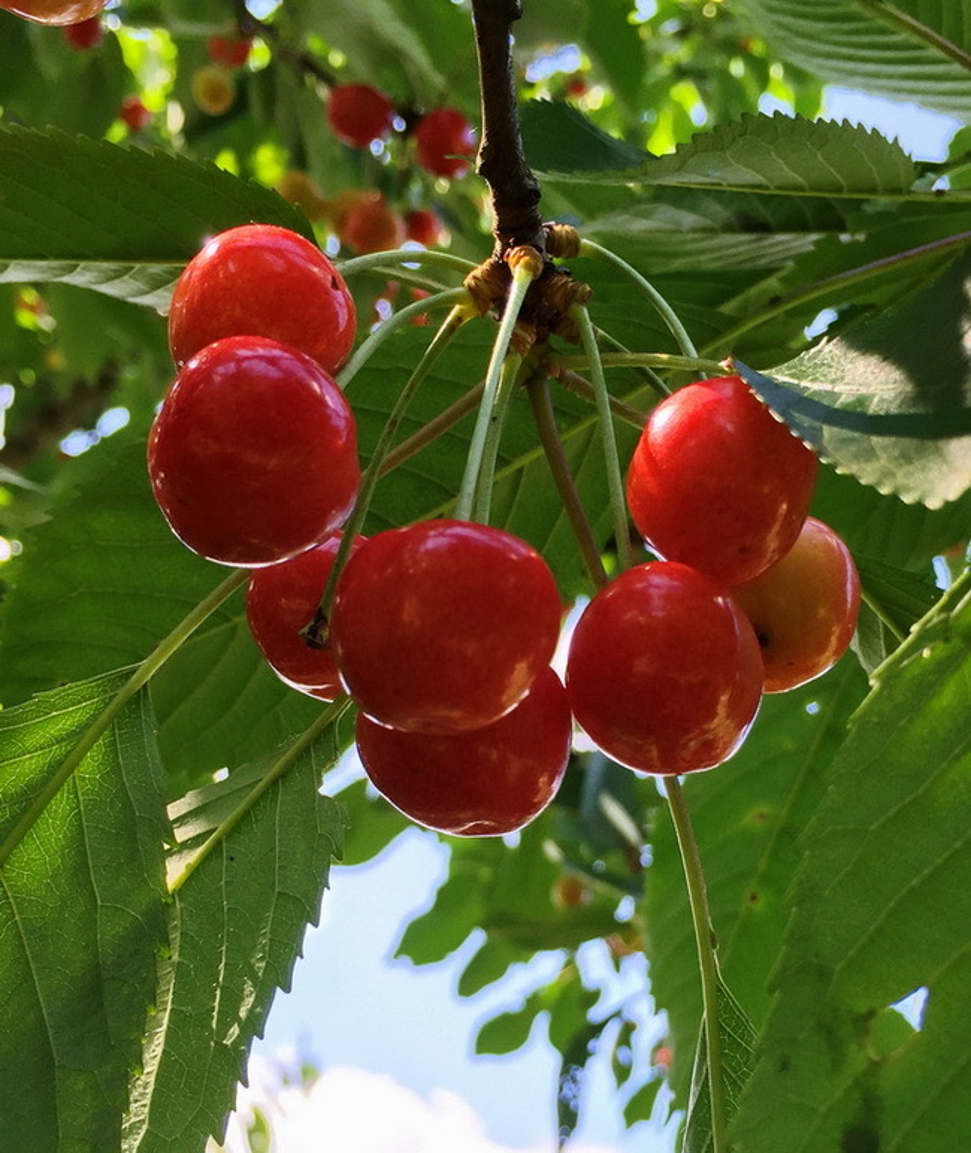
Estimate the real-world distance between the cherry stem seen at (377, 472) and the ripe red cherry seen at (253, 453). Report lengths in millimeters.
24 millimeters.
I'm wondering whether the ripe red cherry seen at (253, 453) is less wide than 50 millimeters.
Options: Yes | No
Yes
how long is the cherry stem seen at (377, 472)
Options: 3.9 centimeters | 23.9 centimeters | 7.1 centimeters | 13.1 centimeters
3.9 centimeters
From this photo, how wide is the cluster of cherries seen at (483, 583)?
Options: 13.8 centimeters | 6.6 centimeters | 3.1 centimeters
6.6 centimeters
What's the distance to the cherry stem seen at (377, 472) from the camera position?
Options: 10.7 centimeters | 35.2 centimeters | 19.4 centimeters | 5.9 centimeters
19.4 centimeters
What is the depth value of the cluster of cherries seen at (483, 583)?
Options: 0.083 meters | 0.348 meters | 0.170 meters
0.170 meters
